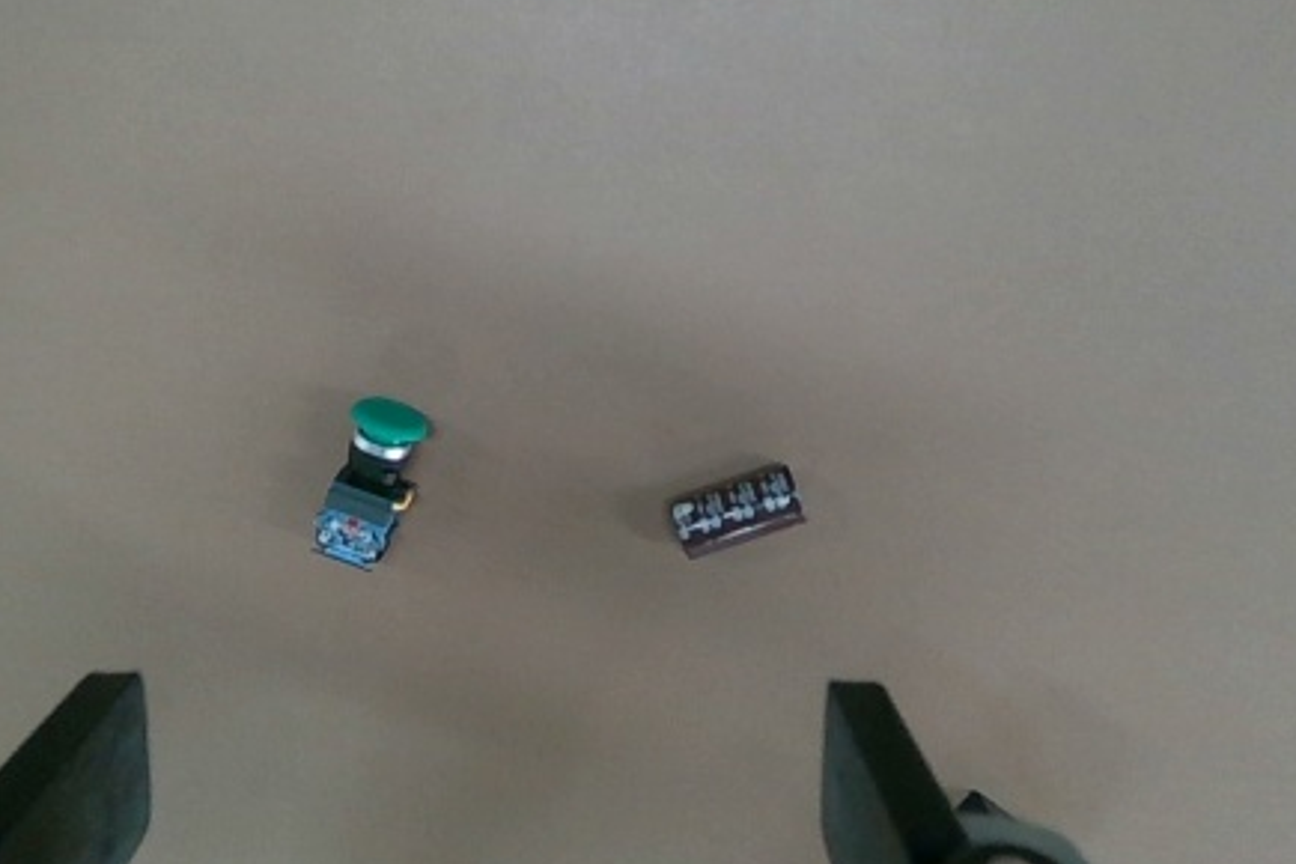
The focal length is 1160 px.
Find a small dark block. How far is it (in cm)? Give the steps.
Location: (716, 516)
Opposite edges: (675, 530), (796, 489)
Size in the image = √((796 − 675)² + (530 − 489)²) = 128 px
True size ≈ 6.2 cm
Distance from the camera = focal length × true size ÷ size in the image = 1160 × 6.2 ÷ 128 = 56.2 cm
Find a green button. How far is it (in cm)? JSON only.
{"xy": [391, 421], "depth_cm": 56.1}
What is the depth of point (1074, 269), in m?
0.56
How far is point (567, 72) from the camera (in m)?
0.55
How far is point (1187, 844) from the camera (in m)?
0.60
